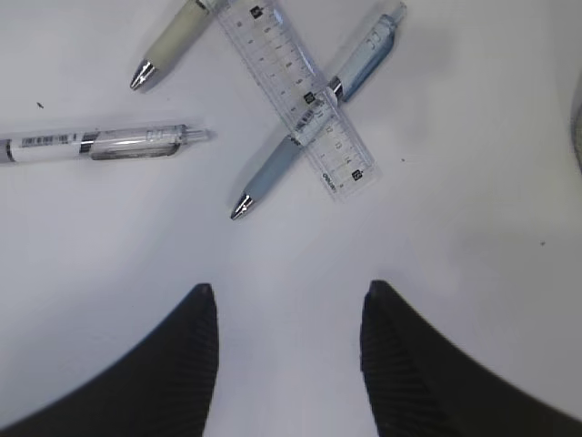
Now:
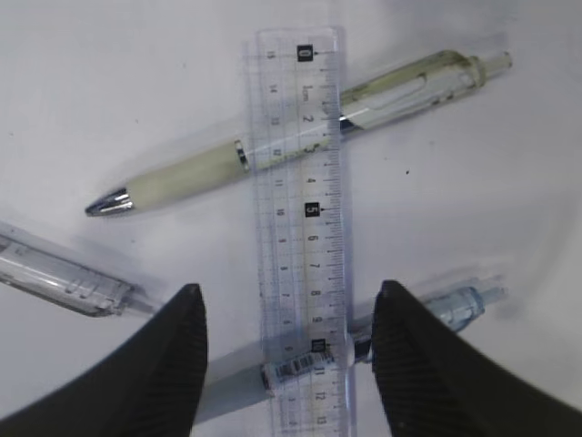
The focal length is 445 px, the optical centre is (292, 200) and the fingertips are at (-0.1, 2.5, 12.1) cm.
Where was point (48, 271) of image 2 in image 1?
[130, 136]
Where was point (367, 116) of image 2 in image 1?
out of view
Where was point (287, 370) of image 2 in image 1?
[300, 124]
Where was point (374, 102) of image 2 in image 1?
out of view
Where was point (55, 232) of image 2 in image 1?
[121, 115]
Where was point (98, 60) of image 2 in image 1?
out of view
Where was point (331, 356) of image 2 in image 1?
[321, 101]
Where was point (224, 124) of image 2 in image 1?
out of view
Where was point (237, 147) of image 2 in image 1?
out of view
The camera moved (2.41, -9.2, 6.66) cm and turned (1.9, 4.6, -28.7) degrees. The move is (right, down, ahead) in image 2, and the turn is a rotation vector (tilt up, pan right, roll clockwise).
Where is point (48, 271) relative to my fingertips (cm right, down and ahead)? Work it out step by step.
In image 1: (130, 136)
Lens distortion: small
Corrected for the turn = (130, 136) rotated by (-1.9, -4.6, 28.7) degrees = (140, 69)
Parallax in y = 69 - 271 = -202 px
Pixels from centre = 69 - 200 = -131 px
Depth = (focal length * move down - pixels from centre * move ahead) / parallax = (445 * (-9.2) - (-131) * 6.66) / (-202) = (-4094 - (-872.46)) / (-202) = -3221.54 / (-202) = 15.9 cm
Right of the camera = (x - centre x) * depth / focal length = (48 - 292) * 15.9 / 445 = -8.7 cm
Down from the camera = (y - centre y) * depth / focal length = (271 - 200) * 15.9 / 445 = 2.5 cm
Offset = (right, down, depth) - fingertips = (-8.7, 2.5, 15.9) - (-0.1, 2.5, 12.1) = (-8.6, 0.0, 3.8) cm
Between the fingers? no
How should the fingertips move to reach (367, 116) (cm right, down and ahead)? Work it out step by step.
In image 1: out of view, so can't triangulate
Depth by eye ~ 14.9 cm
Right of the camera = (x - centre x) * depth / focal length = (367 - 292) * 14.9 / 445 = 2.5 cm
Down from the camera = (y - centre y) * depth / focal length = (116 - 200) * 14.9 / 445 = -2.8 cm
Offset = (right, down, depth) - fingertips = (2.5, -2.8, 14.9) - (-0.1, 2.5, 12.1) = (2.6, -5.3, 2.8) cm
Between the fingers? no
